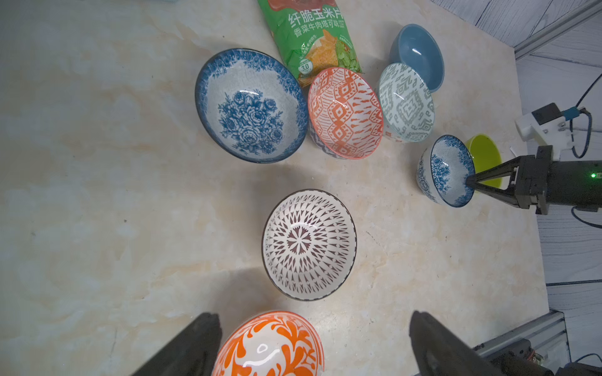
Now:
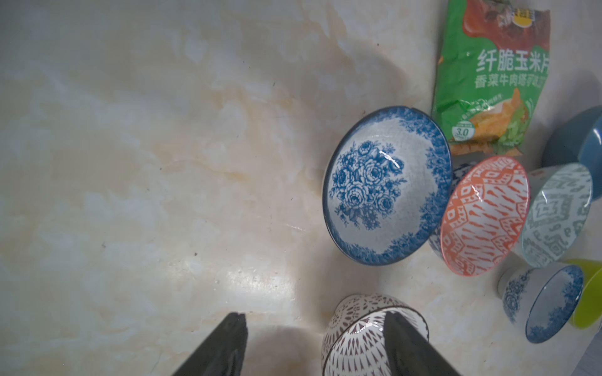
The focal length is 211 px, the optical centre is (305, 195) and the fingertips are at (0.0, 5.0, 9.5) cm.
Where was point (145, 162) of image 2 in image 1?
[58, 153]
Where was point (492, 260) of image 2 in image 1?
[374, 143]
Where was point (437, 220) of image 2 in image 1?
[306, 120]
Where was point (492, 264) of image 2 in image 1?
[375, 146]
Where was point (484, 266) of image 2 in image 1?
[370, 149]
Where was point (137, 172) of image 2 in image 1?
[53, 164]
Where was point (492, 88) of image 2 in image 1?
[307, 33]
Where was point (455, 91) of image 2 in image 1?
[288, 45]
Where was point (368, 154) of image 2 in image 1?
[244, 102]
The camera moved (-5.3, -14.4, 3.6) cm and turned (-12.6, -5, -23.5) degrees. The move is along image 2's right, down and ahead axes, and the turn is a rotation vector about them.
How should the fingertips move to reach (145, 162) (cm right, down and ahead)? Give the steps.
In image 1: (58, 153)
Lens distortion: small
With the camera's turn undone = (58, 153) rotated by (12.6, 5, 23.5) degrees = (118, 12)
Parallax in y = 12 - 162 = -150 px
Pixels from centre = 12 - 195 = -183 px
Depth = (focal length * move down - pixels from centre * move ahead) / parallax = (211 * (-14.4) - (-183) * 3.6) / (-150) = (-3038.4 - (-658.8)) / (-150) = -2379.6 / (-150) = 15.9 cm
Right of the camera ≈ -12.2 cm
Down from the camera ≈ -2.4 cm
From the fingertips = (right, down, depth) - fingertips = (-12.2, -2.4, 15.9) - (0.0, 5.0, 9.5) = (-12.2, -7.4, 6.4) cm
Between the fingers? no
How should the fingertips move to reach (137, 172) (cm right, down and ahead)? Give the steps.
In image 1: (53, 164)
Lens distortion: small
With the camera's turn undone = (53, 164) rotated by (12.6, 5, 23.5) degrees = (111, 22)
Parallax in y = 22 - 172 = -150 px
Pixels from centre = 22 - 195 = -173 px
Depth = (focal length * move down - pixels from centre * move ahead) / parallax = (211 * (-14.4) - (-173) * 3.6) / (-150) = (-3038.4 - (-622.8)) / (-150) = -2415.6 / (-150) = 16.1 cm
Right of the camera ≈ -12.9 cm
Down from the camera ≈ -1.6 cm
From the fingertips = (right, down, depth) - fingertips = (-12.9, -1.6, 16.1) - (0.0, 5.0, 9.5) = (-12.9, -6.6, 6.6) cm
Between the fingers? no
